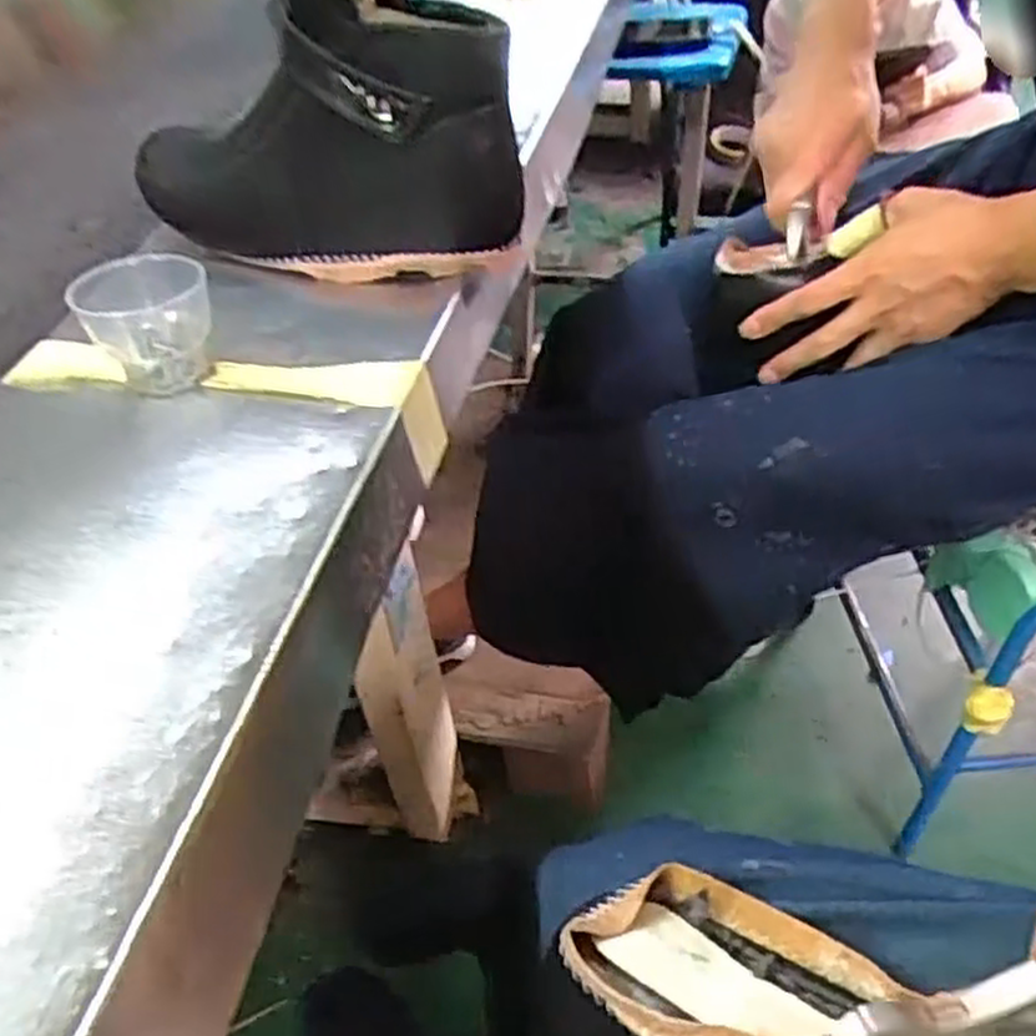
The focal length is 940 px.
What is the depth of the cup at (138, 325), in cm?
49.0
